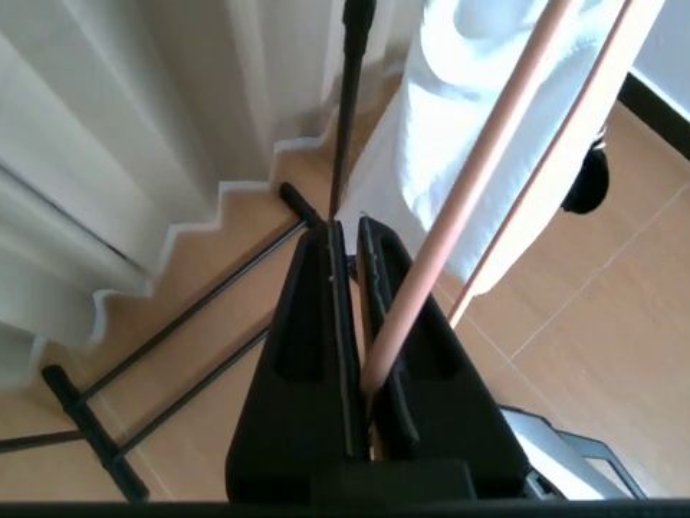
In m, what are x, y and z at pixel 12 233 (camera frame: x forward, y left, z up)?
(0.744, 0.560, 0.043)

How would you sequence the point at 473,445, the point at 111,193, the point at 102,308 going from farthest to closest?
the point at 102,308
the point at 111,193
the point at 473,445

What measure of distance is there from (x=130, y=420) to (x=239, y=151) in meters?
0.722

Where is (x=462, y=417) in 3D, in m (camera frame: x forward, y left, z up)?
(0.080, -0.020, -0.027)

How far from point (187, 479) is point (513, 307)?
36.64 inches

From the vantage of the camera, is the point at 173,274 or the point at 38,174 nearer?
the point at 38,174

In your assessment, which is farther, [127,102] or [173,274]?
[173,274]

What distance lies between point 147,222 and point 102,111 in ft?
1.263

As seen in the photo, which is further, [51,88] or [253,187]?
[253,187]

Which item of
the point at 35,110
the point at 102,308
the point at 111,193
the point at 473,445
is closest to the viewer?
the point at 473,445

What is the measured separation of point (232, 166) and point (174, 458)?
0.737 m

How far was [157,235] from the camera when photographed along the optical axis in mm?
1139

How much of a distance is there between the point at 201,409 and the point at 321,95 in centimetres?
86.1

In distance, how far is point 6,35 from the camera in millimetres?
526

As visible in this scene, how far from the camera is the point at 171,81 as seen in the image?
825mm

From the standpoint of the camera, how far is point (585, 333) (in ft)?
4.113

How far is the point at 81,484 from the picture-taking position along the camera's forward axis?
1075mm

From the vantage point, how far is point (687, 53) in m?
1.306

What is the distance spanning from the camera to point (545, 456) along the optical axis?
2.941 feet

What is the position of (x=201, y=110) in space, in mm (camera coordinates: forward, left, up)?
(936, 293, 306)

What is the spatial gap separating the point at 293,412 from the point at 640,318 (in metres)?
1.433

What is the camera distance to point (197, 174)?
1.047 m

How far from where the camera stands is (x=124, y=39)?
0.661m
